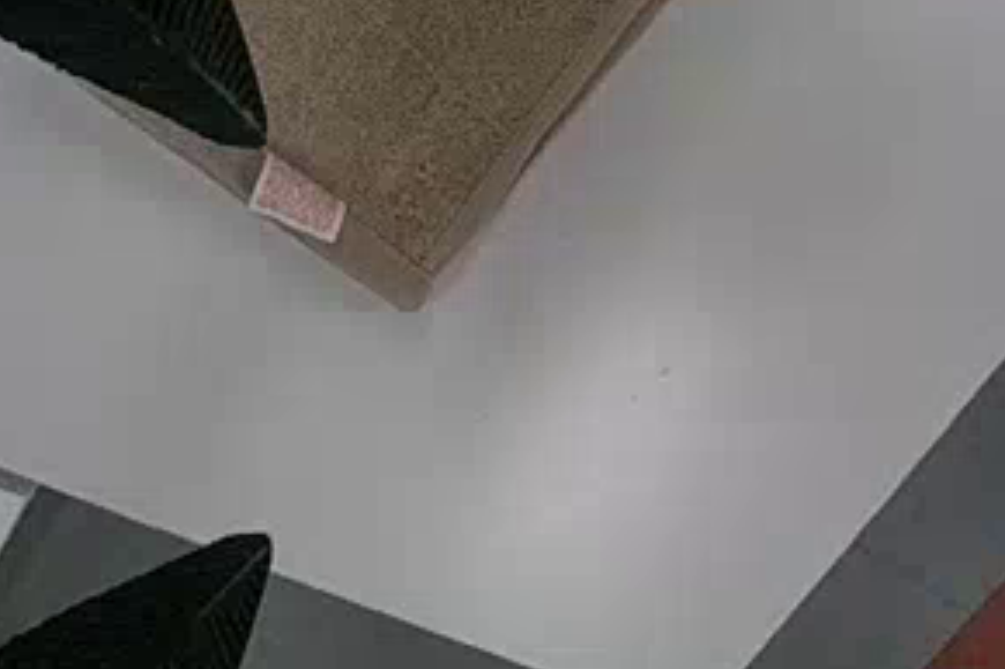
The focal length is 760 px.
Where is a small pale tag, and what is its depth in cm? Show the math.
Pixel: (296, 195)
Opposite edges: (259, 179), (341, 224)
Size in the image = sqrt((341 - 259)^2 + (224 - 179)^2) = 94 px
Real size ≈ 2.7 cm
Distance from the camera = focal length * real size / size in the image = 760 * 2.7 / 94 = 21.8 cm
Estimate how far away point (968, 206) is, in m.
0.34
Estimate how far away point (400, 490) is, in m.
0.31
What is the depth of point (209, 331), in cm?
26.7
